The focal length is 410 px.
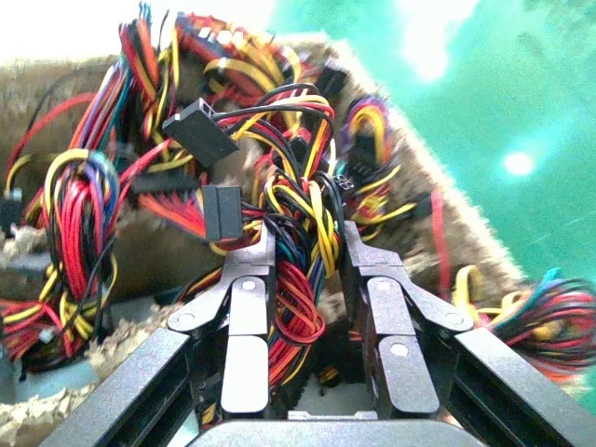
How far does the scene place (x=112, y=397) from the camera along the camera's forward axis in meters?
0.071

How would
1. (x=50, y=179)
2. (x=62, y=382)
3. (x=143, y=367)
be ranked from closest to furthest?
(x=143, y=367) → (x=50, y=179) → (x=62, y=382)

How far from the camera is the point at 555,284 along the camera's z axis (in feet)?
0.611

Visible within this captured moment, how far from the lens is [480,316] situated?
8.02 inches

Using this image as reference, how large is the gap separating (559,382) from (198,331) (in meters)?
0.173

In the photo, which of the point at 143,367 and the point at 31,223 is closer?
the point at 143,367

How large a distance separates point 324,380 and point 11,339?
18.5cm

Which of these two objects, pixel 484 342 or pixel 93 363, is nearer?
pixel 484 342

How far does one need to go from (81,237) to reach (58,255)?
1.6cm

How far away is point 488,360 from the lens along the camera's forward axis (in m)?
0.084

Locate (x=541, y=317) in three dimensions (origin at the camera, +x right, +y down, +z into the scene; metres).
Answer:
(0.108, 0.042, 0.184)

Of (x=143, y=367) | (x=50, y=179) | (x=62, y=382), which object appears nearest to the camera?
(x=143, y=367)

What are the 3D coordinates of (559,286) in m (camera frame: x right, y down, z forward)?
(0.117, 0.028, 0.186)

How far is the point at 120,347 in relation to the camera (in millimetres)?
183

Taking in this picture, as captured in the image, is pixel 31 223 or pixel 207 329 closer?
pixel 207 329

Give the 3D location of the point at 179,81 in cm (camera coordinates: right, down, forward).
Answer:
(-6.9, -8.2, 23.3)

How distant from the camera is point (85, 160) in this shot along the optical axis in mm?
162

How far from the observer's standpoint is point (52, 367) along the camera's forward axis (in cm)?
22.4

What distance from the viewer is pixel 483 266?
0.218 metres

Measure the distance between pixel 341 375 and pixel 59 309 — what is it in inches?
7.04

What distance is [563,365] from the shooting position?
0.600ft

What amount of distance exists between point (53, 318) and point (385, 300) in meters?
0.164
